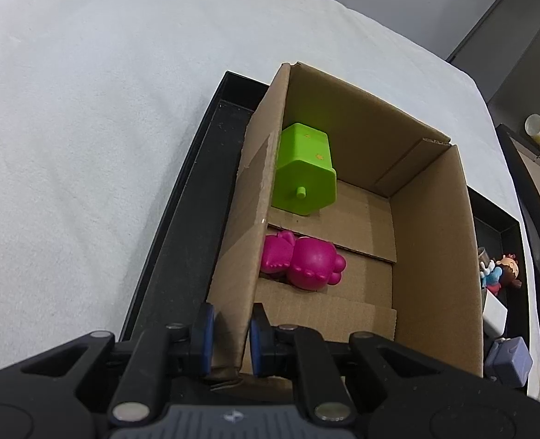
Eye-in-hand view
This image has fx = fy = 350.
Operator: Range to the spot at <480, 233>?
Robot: 0.355 m.
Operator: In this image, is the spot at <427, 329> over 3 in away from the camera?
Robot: Yes.
